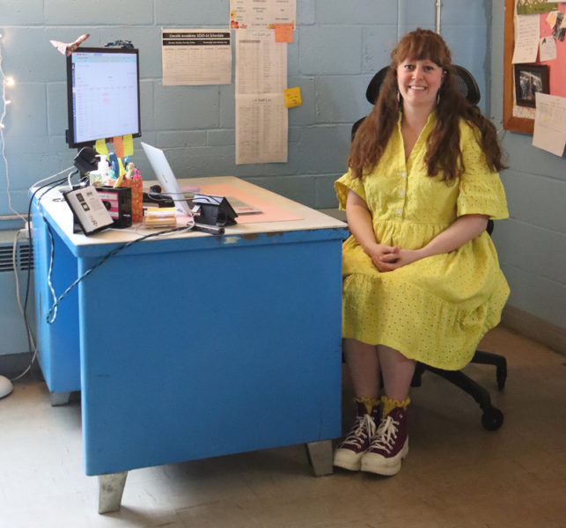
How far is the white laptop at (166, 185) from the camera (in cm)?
243.6
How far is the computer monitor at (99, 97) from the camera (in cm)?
280.9
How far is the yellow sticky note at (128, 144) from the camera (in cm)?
300.6
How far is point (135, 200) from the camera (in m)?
2.30
